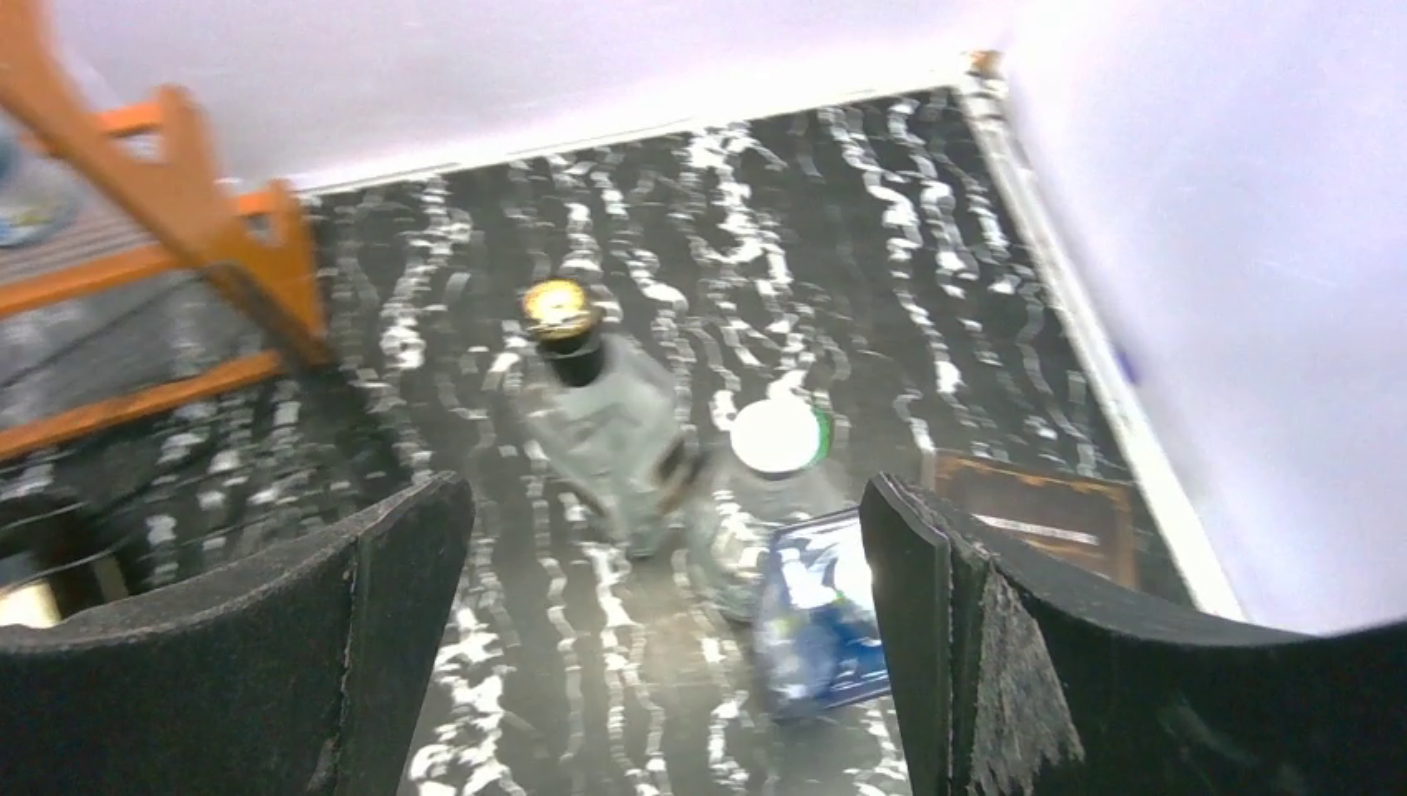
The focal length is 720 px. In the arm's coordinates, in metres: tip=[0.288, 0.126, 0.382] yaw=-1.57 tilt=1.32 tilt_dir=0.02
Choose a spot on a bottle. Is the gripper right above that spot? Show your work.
Bottle: at (598, 405)
Where the gripper would land: (724, 668)
Error right in the picture: about -0.049 m
Error up in the picture: about 0.094 m
Picture right, in the arm's axes = (cos(yaw), sin(yaw)) = (cos(-1.57), sin(-1.57)) = (0.001, -1.000)
Picture up, in the arm's axes = (-sin(yaw), cos(yaw)) = (1.000, 0.001)
Move = error right * picture right + error up * picture up = -0.049 * (0.001, -1.000) + 0.094 * (1.000, 0.001) = (0.094, 0.049) m
Goal = tip + move = (0.288, 0.126) + (0.094, 0.049) = (0.382, 0.175) m
Length of the move = sqrt(0.094^2 + 0.049^2) = 0.106 m
Lined up (within 0.02 m)? 0.106 >= 0.02, so no
